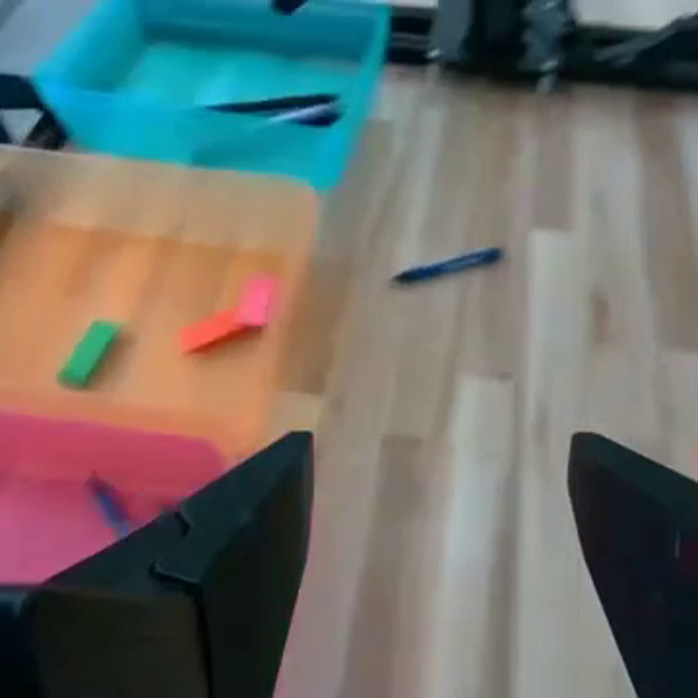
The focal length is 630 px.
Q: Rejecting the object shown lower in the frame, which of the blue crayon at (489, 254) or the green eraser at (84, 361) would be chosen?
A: The blue crayon
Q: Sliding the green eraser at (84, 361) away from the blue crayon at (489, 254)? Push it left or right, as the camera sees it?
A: Left
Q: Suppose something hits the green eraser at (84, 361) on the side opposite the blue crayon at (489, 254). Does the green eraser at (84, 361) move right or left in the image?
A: Right
